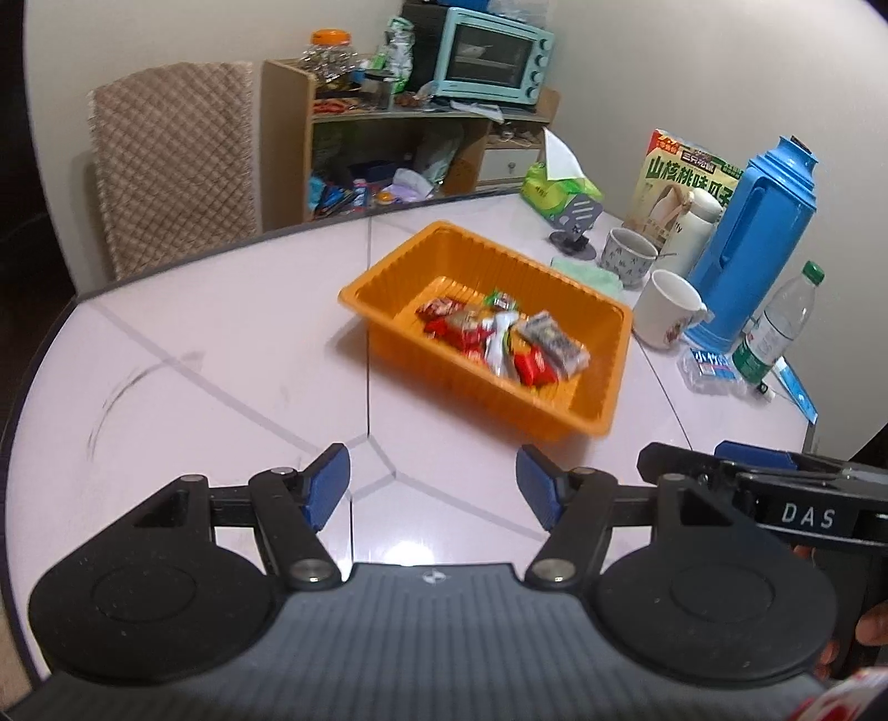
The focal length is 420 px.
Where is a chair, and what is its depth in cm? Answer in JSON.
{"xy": [172, 161], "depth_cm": 81.7}
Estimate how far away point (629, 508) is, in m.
0.08
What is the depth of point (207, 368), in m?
0.38
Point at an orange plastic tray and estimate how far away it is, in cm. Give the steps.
Location: (383, 280)
Edges: (367, 270), (618, 395)
Span in pixels = √((618 − 367)² + (395 − 270)²) = 280 px
Actual span ≈ 27.8 cm
Distance = focal length × actual span ÷ span in pixels = 420 × 27.8 ÷ 280 = 41.7 cm
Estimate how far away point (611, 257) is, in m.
0.61
